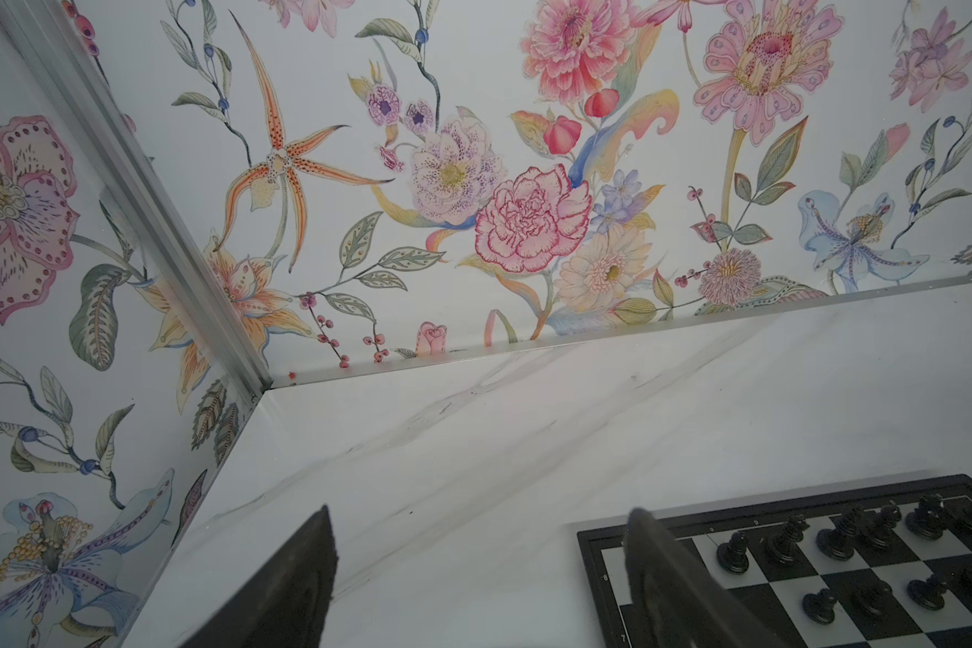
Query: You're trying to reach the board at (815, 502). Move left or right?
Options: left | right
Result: right
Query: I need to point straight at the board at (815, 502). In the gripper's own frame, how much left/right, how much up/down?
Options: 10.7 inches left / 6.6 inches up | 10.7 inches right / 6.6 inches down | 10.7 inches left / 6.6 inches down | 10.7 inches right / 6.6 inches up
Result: 10.7 inches right / 6.6 inches down
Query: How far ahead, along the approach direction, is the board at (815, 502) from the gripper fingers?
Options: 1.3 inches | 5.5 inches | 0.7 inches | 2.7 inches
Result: 5.5 inches
